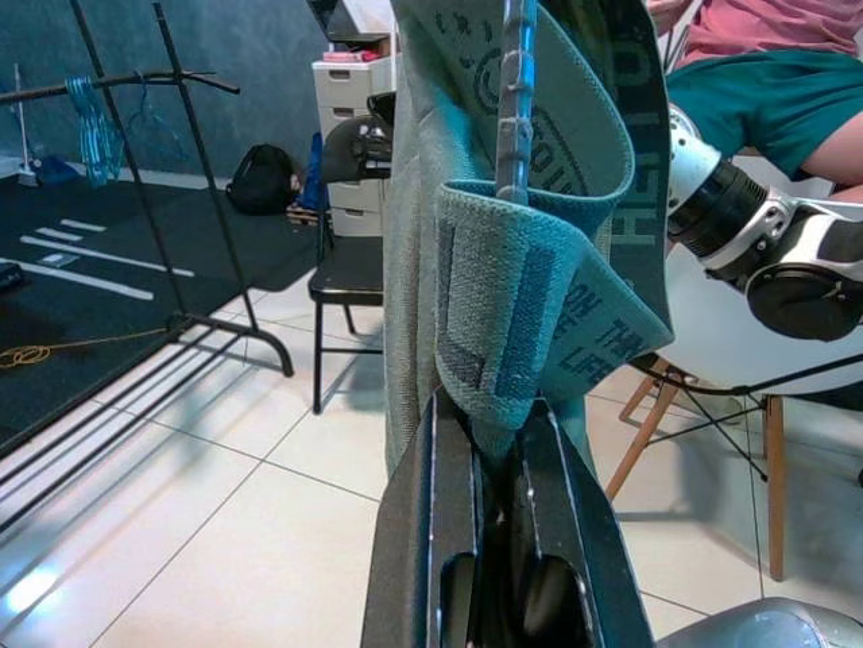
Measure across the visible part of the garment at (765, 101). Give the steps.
Actual span ~ 17.3 cm
Edge pixels: (765, 51), (765, 157)
Apparent span = 157 - 51 = 106 px
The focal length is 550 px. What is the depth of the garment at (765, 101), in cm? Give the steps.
Distance = focal length * actual span / apparent span = 550 * 17.3 / 106 = 89.8 cm
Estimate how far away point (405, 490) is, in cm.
7.1
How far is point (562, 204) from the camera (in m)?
0.08
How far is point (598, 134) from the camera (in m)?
0.11
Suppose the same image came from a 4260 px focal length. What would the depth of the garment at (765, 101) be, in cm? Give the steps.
Distance = focal length * actual span / apparent span = 4260 * 17.3 / 106 = 695.3 cm
